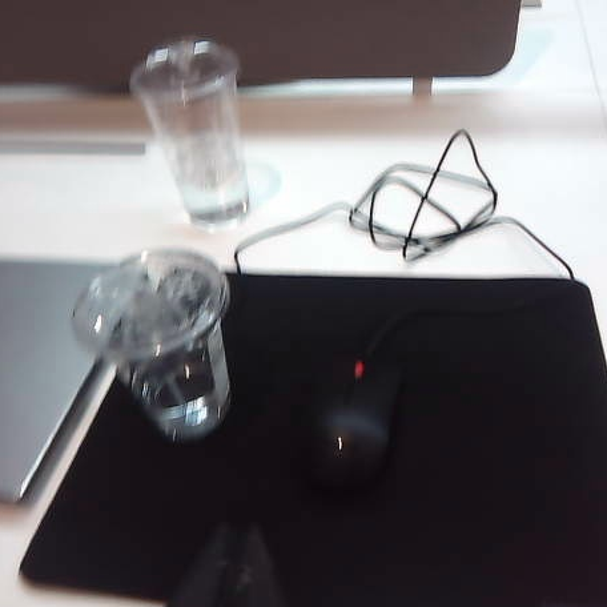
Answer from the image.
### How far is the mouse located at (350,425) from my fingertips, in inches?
11.4

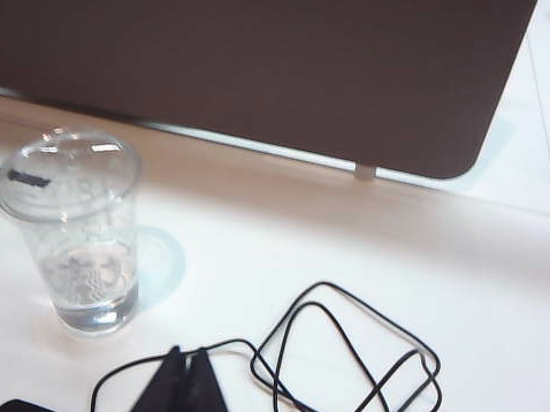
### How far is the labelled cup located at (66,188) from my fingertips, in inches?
10.5

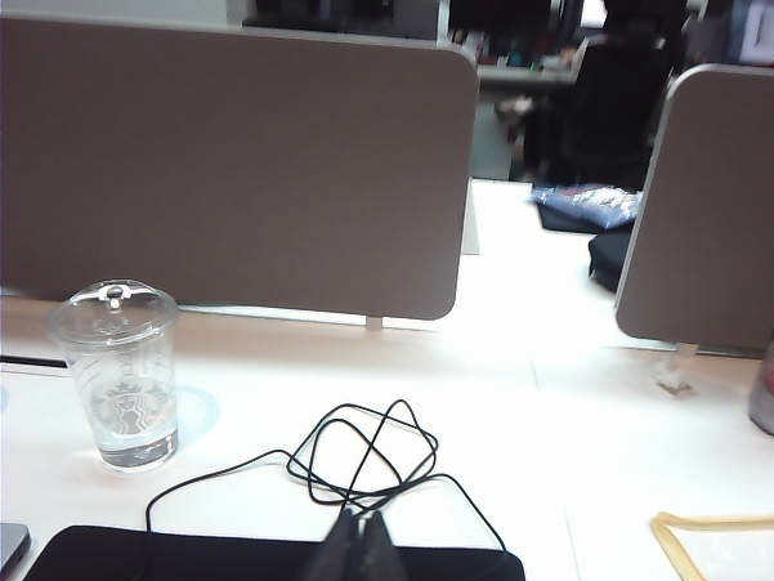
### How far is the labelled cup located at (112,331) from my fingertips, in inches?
16.6

